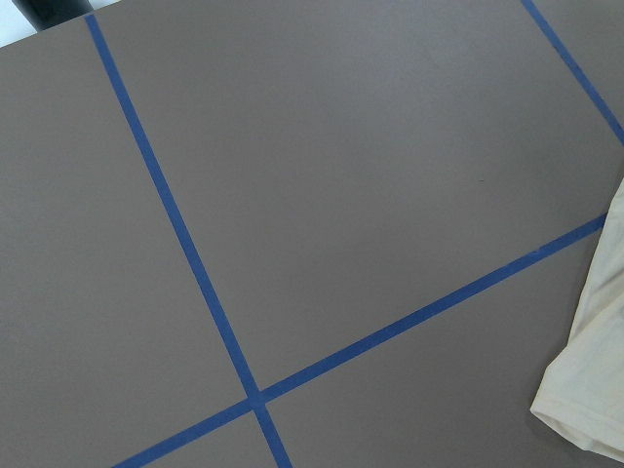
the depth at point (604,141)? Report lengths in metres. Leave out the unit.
0.417
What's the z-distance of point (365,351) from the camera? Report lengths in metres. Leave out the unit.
0.366
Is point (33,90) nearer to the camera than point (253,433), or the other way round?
point (253,433)
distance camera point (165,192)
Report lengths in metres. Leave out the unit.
0.396
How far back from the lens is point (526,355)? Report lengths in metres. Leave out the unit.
0.368
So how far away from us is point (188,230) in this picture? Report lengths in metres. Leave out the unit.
0.388
